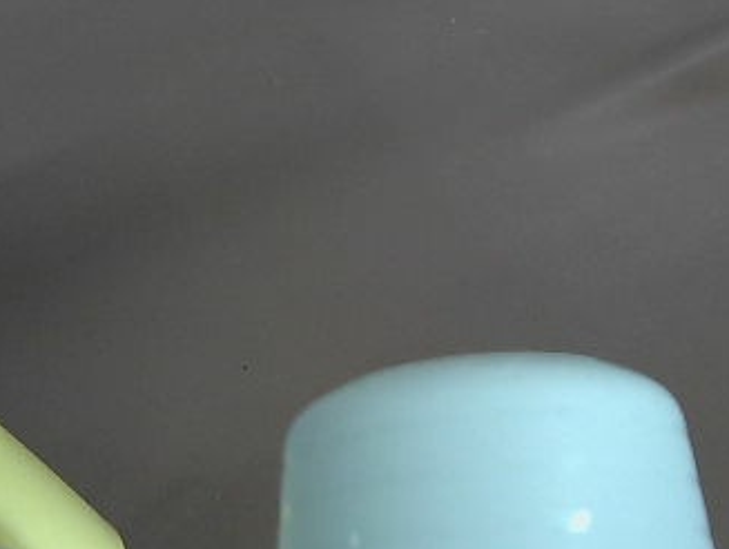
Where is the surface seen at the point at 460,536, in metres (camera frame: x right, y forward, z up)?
(0.010, 0.110, -0.028)

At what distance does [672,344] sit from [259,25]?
21.53 inches

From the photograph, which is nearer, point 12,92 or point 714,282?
point 714,282

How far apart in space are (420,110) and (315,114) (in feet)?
0.275

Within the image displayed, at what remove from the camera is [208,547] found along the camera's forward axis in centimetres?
50.9

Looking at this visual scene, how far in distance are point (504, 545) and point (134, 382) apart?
52.3 cm

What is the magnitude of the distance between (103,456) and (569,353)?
26.1 cm

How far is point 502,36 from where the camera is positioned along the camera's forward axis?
2.780ft

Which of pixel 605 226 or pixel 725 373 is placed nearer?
pixel 725 373

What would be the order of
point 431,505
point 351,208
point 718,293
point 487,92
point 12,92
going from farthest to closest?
point 12,92, point 487,92, point 351,208, point 718,293, point 431,505

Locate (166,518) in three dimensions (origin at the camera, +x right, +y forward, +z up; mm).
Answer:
(-100, 527, -124)

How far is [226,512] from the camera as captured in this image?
52.3 cm

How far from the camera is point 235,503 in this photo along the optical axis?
1.726 ft

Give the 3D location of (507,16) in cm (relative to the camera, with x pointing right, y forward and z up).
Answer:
(12.2, 87.3, 21.9)

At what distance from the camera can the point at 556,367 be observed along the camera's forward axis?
12.4cm

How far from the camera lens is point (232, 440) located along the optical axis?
1.838ft

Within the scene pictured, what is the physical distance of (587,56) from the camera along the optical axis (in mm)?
797

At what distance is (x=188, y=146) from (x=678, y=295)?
0.406 metres

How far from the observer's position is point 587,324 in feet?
1.883

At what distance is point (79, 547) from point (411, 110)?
0.492m

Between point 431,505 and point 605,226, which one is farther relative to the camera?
point 605,226

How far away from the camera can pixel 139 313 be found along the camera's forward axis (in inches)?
25.94

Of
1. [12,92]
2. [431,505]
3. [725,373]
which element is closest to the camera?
[431,505]
